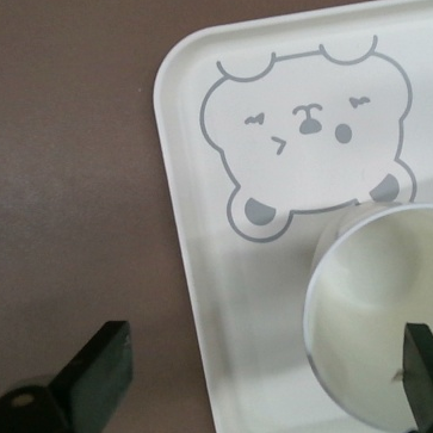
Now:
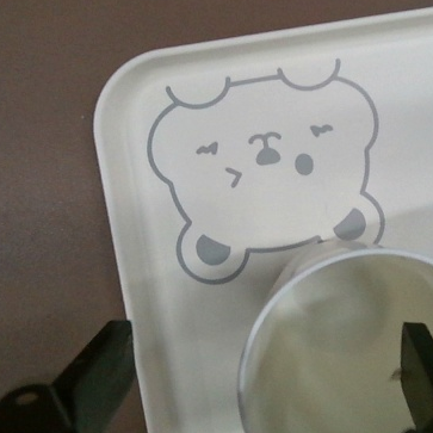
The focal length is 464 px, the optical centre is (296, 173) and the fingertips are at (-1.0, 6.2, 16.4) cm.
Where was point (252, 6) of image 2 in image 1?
out of view
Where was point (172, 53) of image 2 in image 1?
[222, 30]
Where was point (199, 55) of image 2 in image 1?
[247, 32]
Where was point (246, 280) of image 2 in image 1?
[290, 238]
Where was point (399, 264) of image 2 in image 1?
out of view
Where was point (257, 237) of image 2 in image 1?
[300, 200]
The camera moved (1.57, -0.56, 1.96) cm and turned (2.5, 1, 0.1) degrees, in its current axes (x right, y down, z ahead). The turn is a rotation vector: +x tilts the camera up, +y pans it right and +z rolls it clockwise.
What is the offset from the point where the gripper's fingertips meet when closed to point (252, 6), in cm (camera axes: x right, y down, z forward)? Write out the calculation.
Same point in image 1: out of view, so can't triangulate
Estimated depth ≈ 21.0 cm
Right of the camera = (x - centre x) · depth / focal length = (252 - 296) · 21.0 / 464 = -2.0 cm
Down from the camera = (y - centre y) · depth / focal length = (6 - 173) · 21.0 / 464 = -7.6 cm
From the fingertips = (right, down, depth) - fingertips = (-2.0, -7.6, 21.0) - (-1.0, 6.2, 16.4) = (-1.0, -13.8, 4.6) cm
Between the fingers? no
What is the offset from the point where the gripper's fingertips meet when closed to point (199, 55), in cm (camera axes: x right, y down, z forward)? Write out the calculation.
Same point in image 1: (247, 32)
Lens distortion: small
Corrected for the turn = (247, 32) rotated by (-2.5, -1, -0.1) degrees = (239, 54)
Parallax in x = 239 - 199 = 40 px
Pixels from centre = 239 - 296 = -57 px
Depth = (focal length · move right - pixels from centre · move ahead) / parallax = (464 · 1.57 - (-57) · 1.96) / 40 = (728.48 - (-111.72)) / 40 = 840.2 / 40 = 21.0 cm
Right of the camera = (x - centre x) · depth / focal length = (199 - 296) · 21.0 / 464 = -4.4 cm
Down from the camera = (y - centre y) · depth / focal length = (55 - 173) · 21.0 / 464 = -5.3 cm
From the fingertips = (right, down, depth) - fingertips = (-4.4, -5.3, 21.0) - (-1.0, 6.2, 16.4) = (-3.4, -11.5, 4.6) cm
Between the fingers? no
